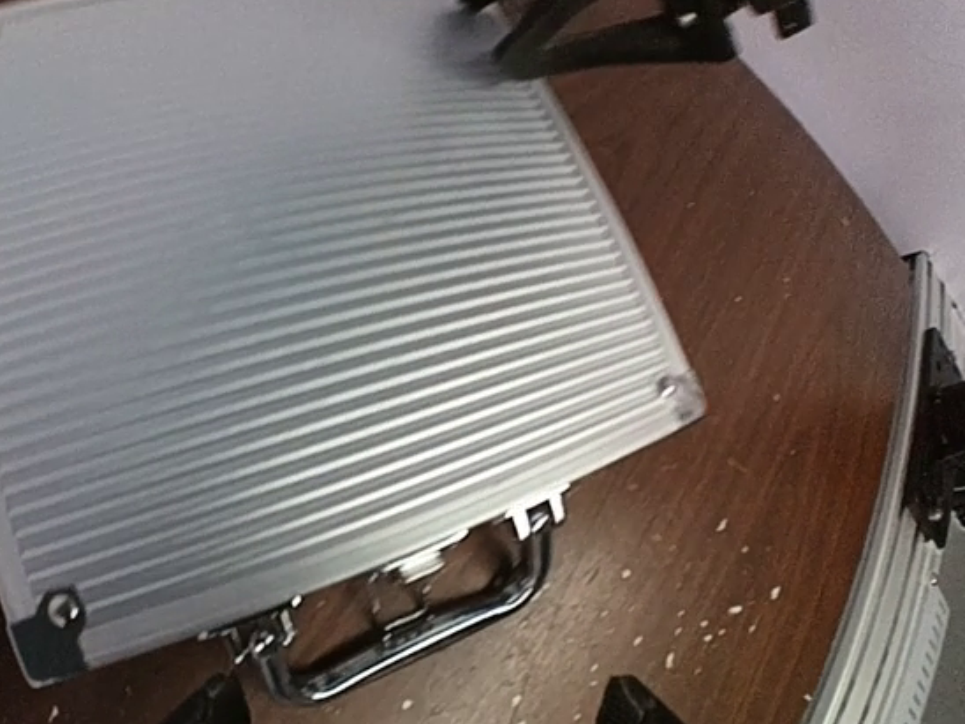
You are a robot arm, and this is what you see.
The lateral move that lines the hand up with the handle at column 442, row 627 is 0.7 centimeters to the right.
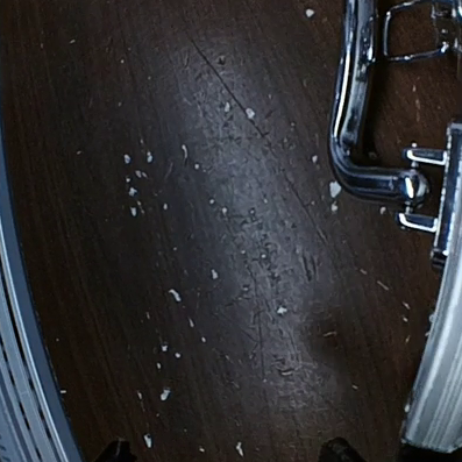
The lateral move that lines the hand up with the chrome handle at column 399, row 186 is 4.0 centimeters to the right.
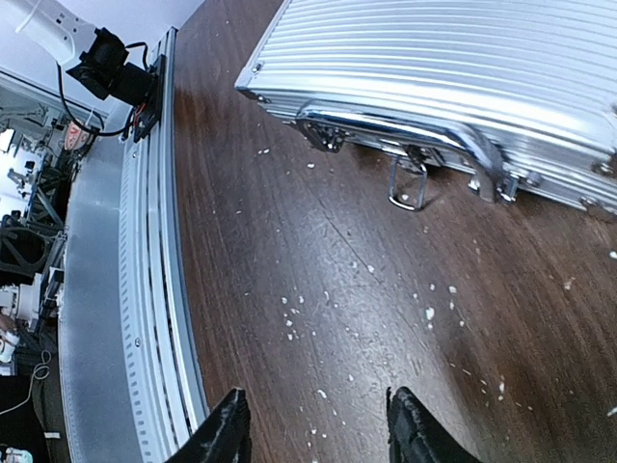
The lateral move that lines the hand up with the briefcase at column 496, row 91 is 5.9 centimeters to the right.
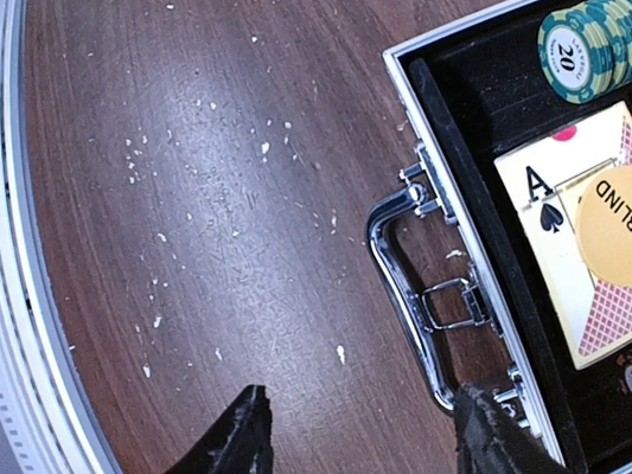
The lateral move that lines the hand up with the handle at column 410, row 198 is 1.8 centimeters to the right.
